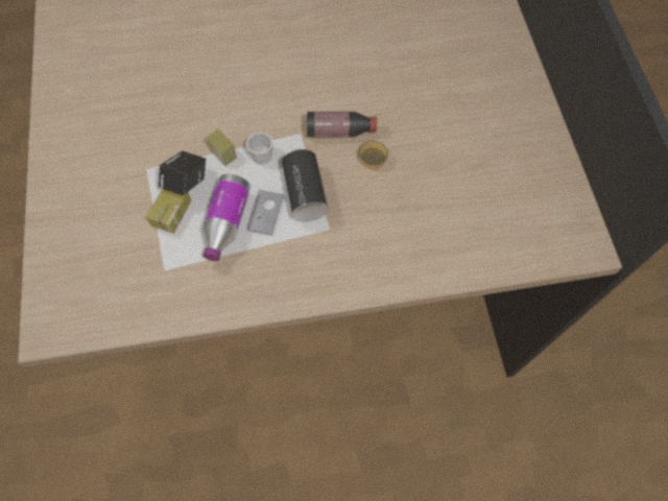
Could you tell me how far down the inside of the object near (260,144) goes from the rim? about 3.6 centimeters
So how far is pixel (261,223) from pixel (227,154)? about 15.3 centimeters
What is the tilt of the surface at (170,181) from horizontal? about 55 degrees
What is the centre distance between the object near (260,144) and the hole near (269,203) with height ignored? about 11.1 centimeters
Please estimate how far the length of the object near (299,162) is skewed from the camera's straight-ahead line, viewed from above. about 12 degrees
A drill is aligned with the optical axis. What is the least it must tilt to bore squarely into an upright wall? about 65 degrees
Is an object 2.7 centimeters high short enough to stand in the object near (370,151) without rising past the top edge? no
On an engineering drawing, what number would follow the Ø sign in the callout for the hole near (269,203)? about 2.4 centimeters
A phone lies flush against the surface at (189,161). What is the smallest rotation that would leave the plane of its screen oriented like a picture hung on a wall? about 55 degrees
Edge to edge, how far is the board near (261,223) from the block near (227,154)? about 8.6 centimeters
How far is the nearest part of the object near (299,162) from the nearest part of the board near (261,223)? about 1.5 centimeters
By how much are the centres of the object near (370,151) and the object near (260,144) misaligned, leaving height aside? about 21.5 centimeters
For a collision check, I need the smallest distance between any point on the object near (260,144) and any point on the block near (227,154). about 2.3 centimeters
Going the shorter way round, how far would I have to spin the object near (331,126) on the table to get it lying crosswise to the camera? about 0 degrees
